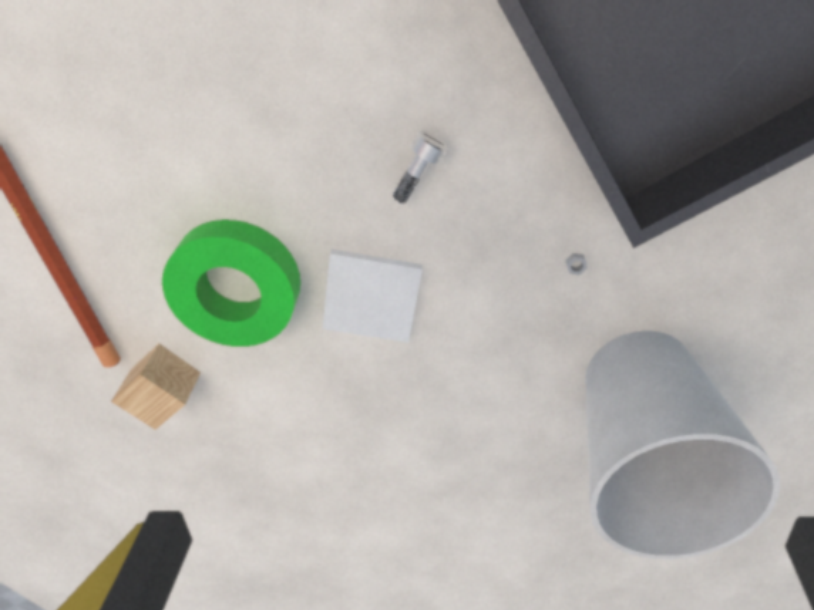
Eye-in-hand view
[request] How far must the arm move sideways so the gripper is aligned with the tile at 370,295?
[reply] 5.6 cm to the left
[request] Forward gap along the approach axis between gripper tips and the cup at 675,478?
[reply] about 18.2 cm
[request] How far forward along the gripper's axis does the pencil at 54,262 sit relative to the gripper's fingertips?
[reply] about 21.4 cm
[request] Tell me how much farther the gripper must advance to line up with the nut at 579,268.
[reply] about 22.9 cm
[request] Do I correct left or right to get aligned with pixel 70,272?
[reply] left
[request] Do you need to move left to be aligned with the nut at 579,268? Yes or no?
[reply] no
